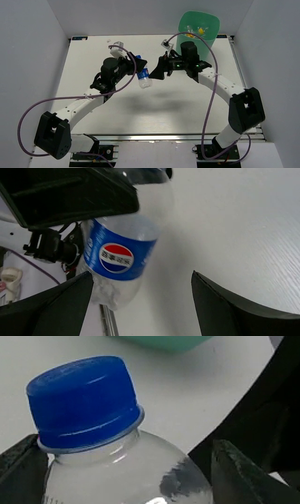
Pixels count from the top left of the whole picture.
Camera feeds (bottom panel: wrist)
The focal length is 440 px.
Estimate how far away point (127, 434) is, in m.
0.132
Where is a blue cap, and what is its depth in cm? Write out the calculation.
Position in the image: (84, 401)
Edges: (34, 421), (133, 388)
Apparent size = sqrt((133 - 34)**2 + (421 - 388)**2) = 104 px
True size ~ 3.1 cm
Depth = focal length * true size / apparent size = 440 * 3.1 / 104 = 13.1 cm
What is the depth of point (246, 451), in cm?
22.8
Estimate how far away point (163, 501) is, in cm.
13.4
